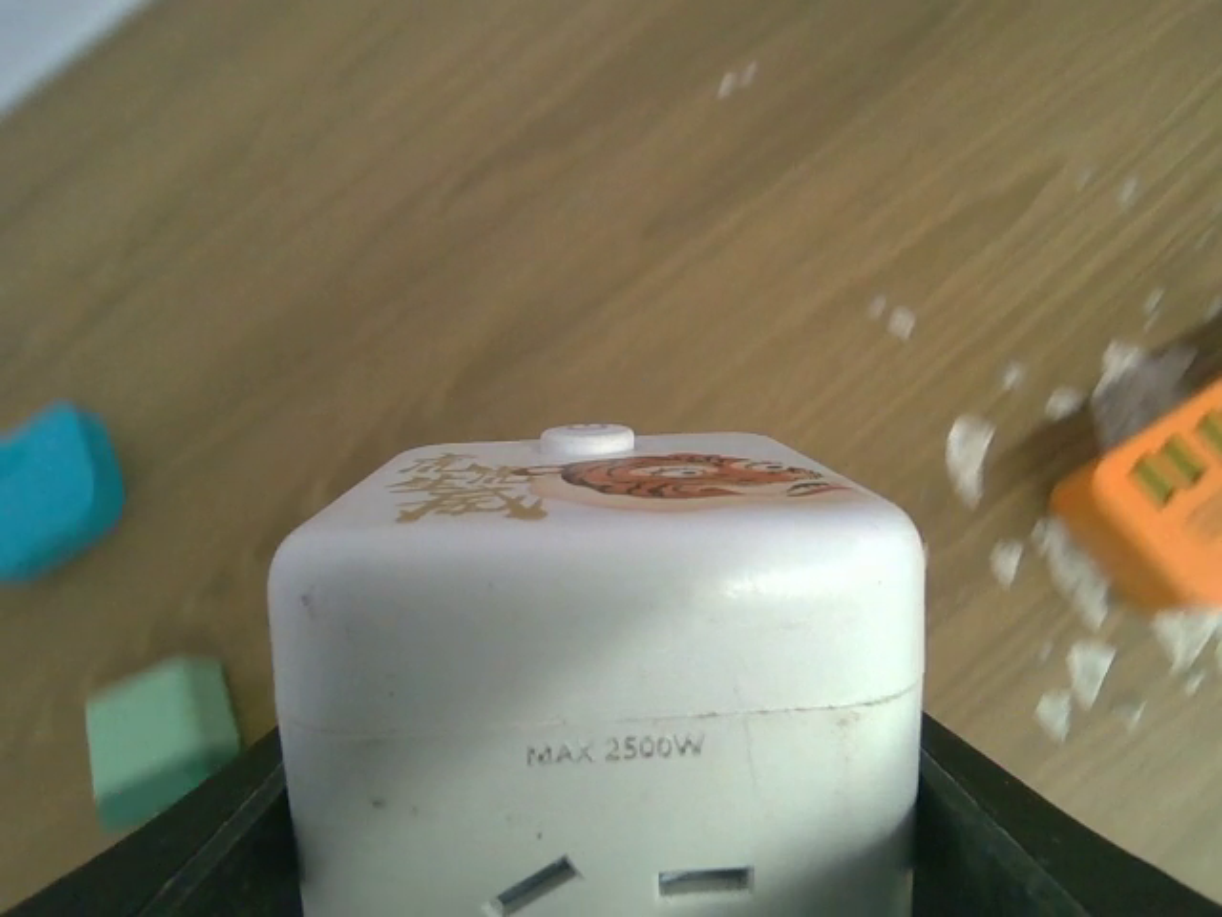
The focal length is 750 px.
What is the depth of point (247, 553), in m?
0.287
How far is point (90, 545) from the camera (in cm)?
30.2
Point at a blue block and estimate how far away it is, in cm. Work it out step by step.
Position in the image: (62, 482)
Edges: (62, 404), (62, 562)
Apparent size = 562 - 404 = 158 px
True size: about 6.4 cm
Distance from the camera = focal length * true size / apparent size = 750 * 6.4 / 158 = 30.4 cm
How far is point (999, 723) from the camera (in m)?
0.225
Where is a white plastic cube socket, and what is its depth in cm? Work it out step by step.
Position in the image: (600, 669)
Edges: (275, 670), (921, 670)
Apparent size = 921 - 275 = 646 px
True size: about 5.3 cm
Distance from the camera = focal length * true size / apparent size = 750 * 5.3 / 646 = 6.2 cm
